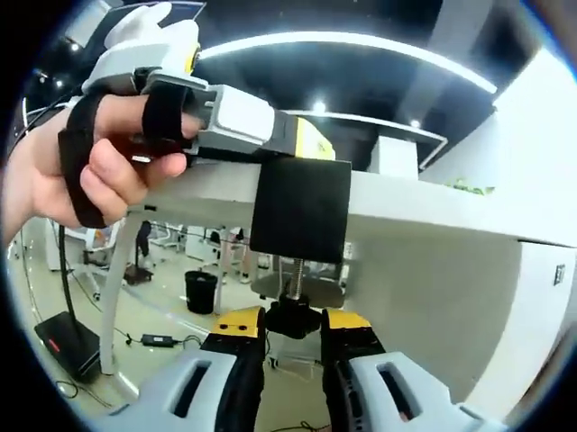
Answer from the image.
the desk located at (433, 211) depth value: 9cm
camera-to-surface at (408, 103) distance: 222cm
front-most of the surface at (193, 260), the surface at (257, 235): the surface at (257, 235)
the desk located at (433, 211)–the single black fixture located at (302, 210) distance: 7cm
